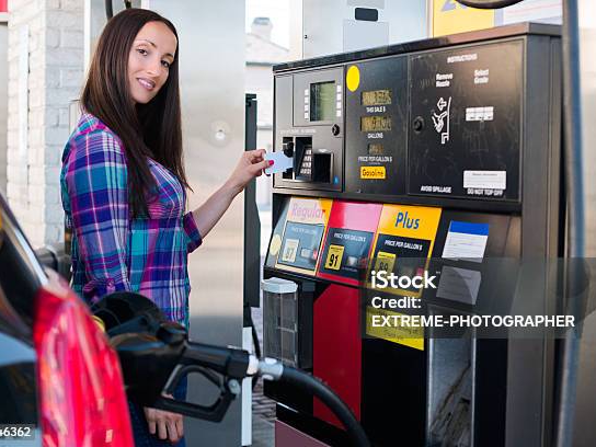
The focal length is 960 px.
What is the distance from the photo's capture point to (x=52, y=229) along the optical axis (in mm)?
5172

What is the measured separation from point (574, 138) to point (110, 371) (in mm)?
972

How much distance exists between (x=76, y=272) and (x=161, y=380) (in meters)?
1.37

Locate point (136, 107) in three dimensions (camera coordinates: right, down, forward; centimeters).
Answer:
(-48, -34, 284)

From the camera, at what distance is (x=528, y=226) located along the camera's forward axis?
2.15m

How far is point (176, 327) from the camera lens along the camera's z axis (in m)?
1.32

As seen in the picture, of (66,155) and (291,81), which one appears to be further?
(291,81)

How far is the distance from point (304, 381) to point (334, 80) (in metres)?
1.58

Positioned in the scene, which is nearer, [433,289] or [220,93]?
[433,289]

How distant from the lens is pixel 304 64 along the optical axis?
9.68 feet

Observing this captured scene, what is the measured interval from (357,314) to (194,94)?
158 cm

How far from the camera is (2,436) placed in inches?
39.8

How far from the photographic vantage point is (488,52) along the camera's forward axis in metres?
2.24

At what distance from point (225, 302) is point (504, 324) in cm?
201

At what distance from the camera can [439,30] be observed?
331 centimetres

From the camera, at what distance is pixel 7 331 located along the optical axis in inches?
39.0

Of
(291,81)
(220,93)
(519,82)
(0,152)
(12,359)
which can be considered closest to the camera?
(12,359)

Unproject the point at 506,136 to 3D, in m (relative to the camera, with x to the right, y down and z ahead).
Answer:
(0.48, -0.20, 2.20)

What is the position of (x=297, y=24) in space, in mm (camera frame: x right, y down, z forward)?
(-2, -776, 3746)

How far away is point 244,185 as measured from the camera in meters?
2.98

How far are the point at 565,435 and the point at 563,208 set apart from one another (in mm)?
597

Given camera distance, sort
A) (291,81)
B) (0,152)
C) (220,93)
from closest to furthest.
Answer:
(291,81), (220,93), (0,152)

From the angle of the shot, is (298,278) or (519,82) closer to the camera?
(519,82)
